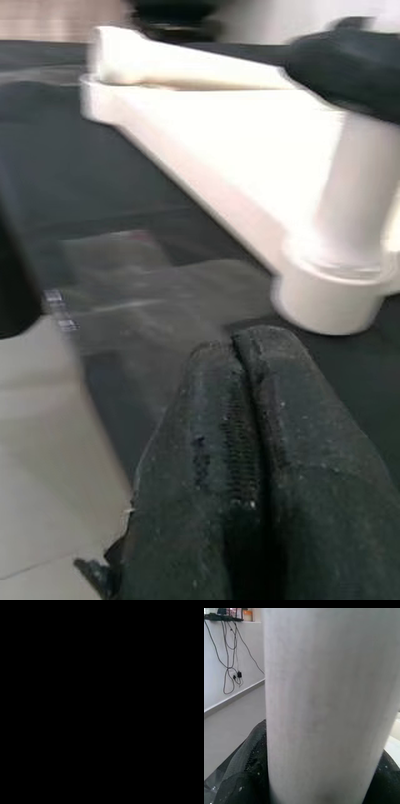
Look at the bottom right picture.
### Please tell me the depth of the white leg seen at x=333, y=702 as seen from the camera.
5.2 cm

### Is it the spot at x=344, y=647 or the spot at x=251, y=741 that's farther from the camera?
The spot at x=251, y=741

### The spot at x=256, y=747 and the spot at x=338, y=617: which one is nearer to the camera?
The spot at x=338, y=617

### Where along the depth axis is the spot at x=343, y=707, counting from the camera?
5.2 cm

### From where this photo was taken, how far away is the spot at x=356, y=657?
4.7 cm

